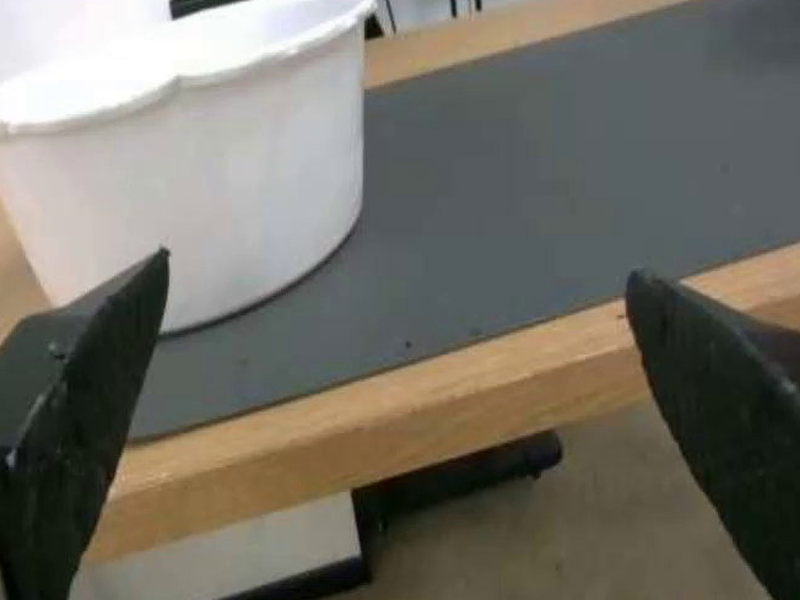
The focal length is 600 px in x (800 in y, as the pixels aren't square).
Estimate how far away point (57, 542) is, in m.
0.09
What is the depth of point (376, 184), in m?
0.40
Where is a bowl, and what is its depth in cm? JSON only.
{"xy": [178, 151], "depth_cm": 25.5}
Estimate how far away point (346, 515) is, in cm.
114.8
